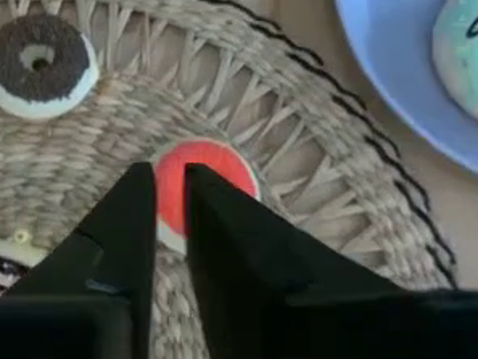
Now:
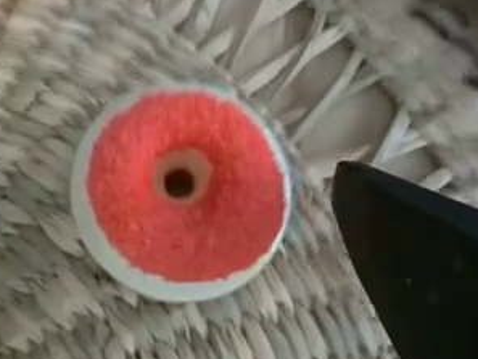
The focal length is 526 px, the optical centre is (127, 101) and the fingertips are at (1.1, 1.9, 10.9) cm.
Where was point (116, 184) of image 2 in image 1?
[167, 191]
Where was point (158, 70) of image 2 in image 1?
[185, 129]
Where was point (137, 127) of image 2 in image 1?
[177, 160]
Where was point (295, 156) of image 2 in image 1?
[264, 181]
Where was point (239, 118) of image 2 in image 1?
[232, 157]
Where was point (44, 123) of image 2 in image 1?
[119, 158]
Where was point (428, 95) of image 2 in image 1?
[343, 147]
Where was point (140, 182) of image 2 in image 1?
[179, 190]
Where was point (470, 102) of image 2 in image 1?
[367, 152]
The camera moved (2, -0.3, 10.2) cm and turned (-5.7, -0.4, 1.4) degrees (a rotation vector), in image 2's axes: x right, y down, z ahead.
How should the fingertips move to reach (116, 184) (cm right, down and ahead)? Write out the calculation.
Same point in image 1: (167, 191)
Lens distortion: small
Without the rotation = (167, 191) rotated by (5.7, 0.4, -1.4) degrees = (172, 137)
Parallax in x = 172 − 116 = 56 px
Pixels from centre = 172 − 127 = 45 px
Depth = (focal length × move right − pixels from centre × move ahead) / parallax = (526 × 2 − 45 × 10.2) / 56 = (1052 − 459) / 56 = 593 / 56 = 10.6 cm
Right of the camera = (x − centre x) × depth / focal length = (116 − 127) × 10.6 / 526 = -0.2 cm
Down from the camera = (y − centre y) × depth / focal length = (184 − 101) × 10.6 / 526 = 1.7 cm
Offset = (right, down, depth) − fingertips = (-0.2, 1.7, 10.6) − (1.1, 1.9, 10.9) = (-1.3, -0.2, -0.3) cm
Would closing now pinch that exact spot? yes
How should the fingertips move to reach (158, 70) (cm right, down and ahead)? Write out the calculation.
Same point in image 1: (185, 129)
Lens distortion: small
Without the rotation = (185, 129) rotated by (5.7, 0.4, -1.4) degrees = (189, 75)
Parallax in x = 189 − 158 = 31 px
Pixels from centre = 189 − 127 = 62 px
Depth = (focal length × move right − pixels from centre × move ahead) / parallax = (526 × 2 − 62 × 10.2) / 31 = (1052 − 632.4) / 31 = 419.6 / 31 = 13.5 cm
Right of the camera = (x − centre x) × depth / focal length = (158 − 127) × 13.5 / 526 = 0.8 cm
Down from the camera = (y − centre y) × depth / focal length = (70 − 101) × 13.5 / 526 = -0.8 cm
Offset = (right, down, depth) − fingertips = (0.8, -0.8, 13.5) − (1.1, 1.9, 10.9) = (-0.3, -2.7, 2.6) cm
Would closing now pinch that exact spot? no
